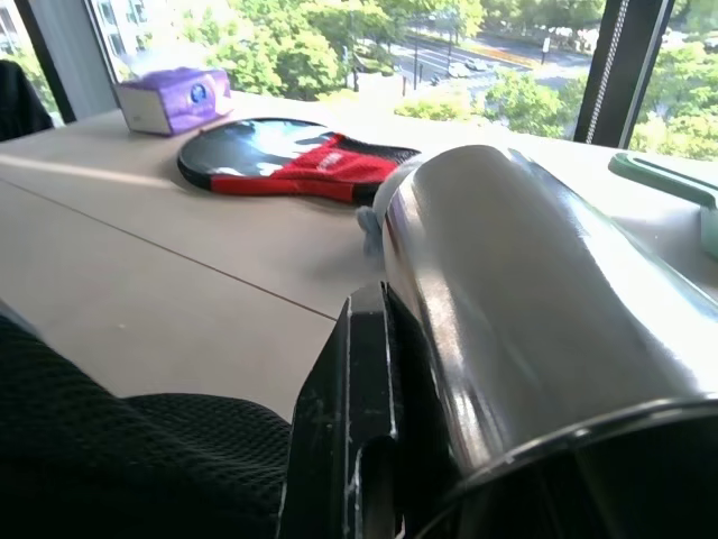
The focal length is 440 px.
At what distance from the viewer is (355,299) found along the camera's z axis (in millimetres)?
81

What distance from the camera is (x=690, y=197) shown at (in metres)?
0.35

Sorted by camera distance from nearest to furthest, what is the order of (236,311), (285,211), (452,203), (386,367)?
(386,367), (452,203), (236,311), (285,211)

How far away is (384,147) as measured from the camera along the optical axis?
499mm

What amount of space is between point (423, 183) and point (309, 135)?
47.5 cm

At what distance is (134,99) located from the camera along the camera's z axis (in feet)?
1.95

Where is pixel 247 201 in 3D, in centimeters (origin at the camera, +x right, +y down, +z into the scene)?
(-10.6, -6.8, 44.3)

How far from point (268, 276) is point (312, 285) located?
35 mm

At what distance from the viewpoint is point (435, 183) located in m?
0.10

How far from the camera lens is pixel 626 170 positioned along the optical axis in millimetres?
372

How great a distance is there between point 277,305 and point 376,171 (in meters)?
0.19

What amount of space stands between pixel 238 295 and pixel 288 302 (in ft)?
0.12

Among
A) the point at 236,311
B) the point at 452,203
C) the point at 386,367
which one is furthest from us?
the point at 236,311

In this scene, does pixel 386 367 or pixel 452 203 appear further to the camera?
pixel 452 203

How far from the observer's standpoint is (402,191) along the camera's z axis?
0.363ft

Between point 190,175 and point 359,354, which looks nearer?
point 359,354

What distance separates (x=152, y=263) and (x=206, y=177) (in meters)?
0.13

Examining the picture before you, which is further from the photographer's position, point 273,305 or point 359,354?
point 273,305

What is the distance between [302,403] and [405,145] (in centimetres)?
49.3

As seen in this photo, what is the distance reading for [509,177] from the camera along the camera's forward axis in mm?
97

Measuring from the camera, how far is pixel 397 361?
6.6 cm

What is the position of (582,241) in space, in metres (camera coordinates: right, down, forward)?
(0.038, -0.005, 0.073)

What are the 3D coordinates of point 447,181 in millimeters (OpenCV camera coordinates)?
(22, -21, 103)
